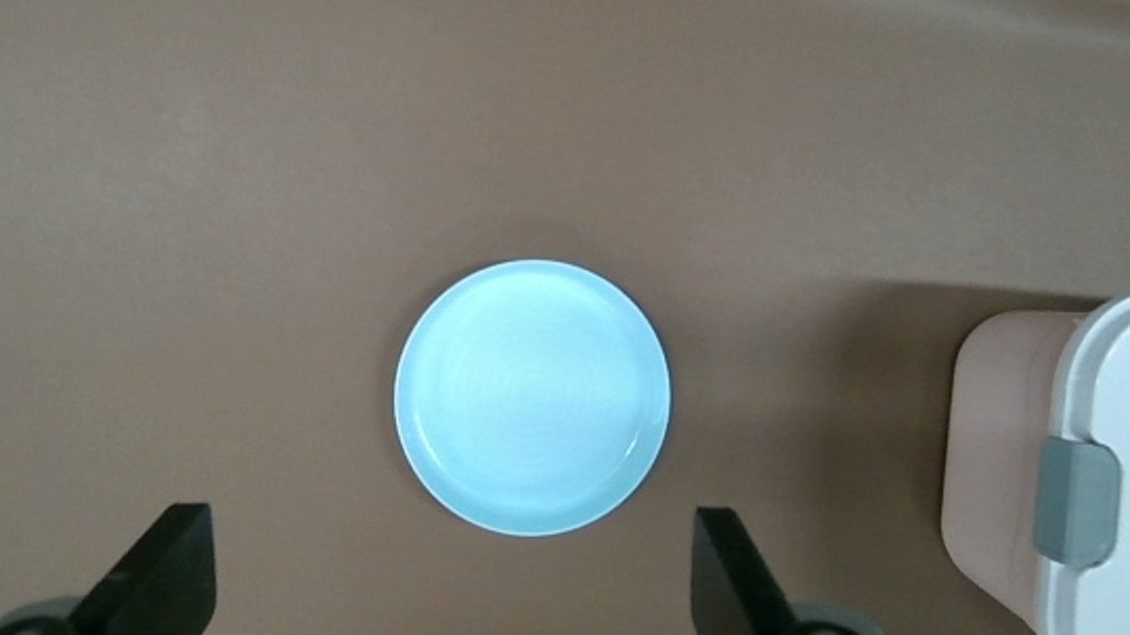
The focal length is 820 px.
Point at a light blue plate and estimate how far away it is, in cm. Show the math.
Pixel: (531, 388)
Opposite edges: (532, 260), (532, 535)
Apparent size = 535 - 260 = 275 px
Actual size ≈ 18.6 cm
Depth = focal length · actual size / apparent size = 820 · 18.6 / 275 = 55.5 cm
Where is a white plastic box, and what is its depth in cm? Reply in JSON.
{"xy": [1057, 424], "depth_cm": 43.7}
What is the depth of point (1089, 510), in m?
0.423
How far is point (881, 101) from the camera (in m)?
0.581
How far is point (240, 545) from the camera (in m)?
0.552
